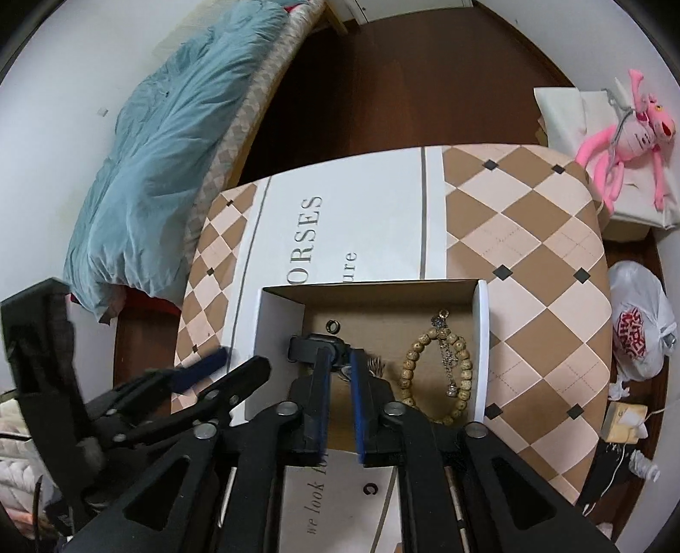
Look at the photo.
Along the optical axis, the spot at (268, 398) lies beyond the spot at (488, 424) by 4.5 centimetres.
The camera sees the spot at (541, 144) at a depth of 53.0 centimetres.
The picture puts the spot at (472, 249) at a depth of 22.3 centimetres.
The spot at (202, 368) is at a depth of 17.3 centimetres.
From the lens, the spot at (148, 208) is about 36.9 centimetres away.
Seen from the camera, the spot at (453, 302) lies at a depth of 20.6 centimetres.
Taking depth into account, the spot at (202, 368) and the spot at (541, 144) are 89.8 centimetres apart.
